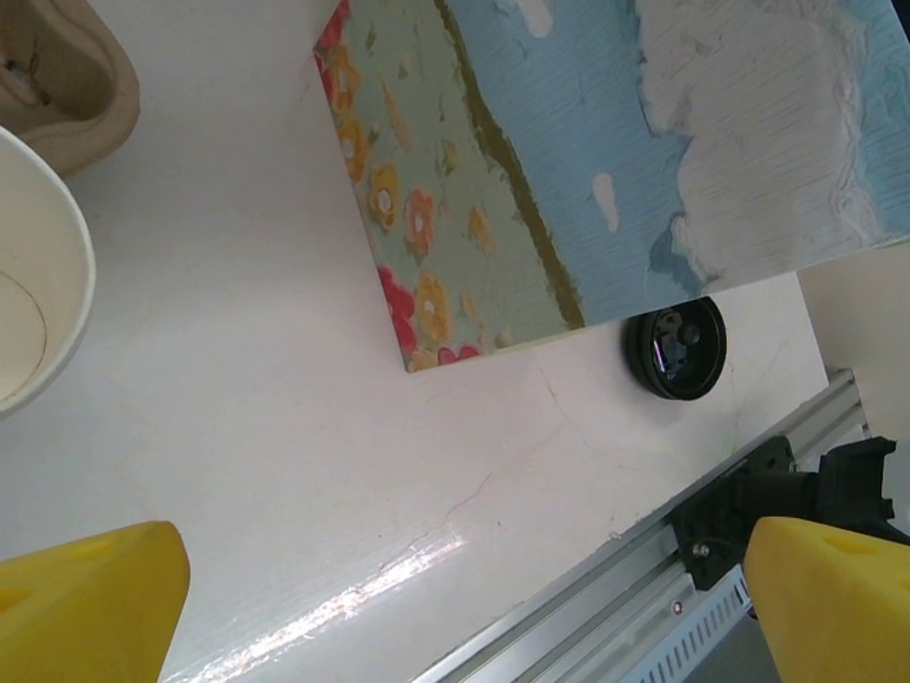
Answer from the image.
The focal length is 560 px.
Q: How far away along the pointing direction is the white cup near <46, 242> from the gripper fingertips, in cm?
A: 9.9cm
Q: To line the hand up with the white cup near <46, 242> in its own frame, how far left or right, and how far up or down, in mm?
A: Left: 131mm; up: 25mm
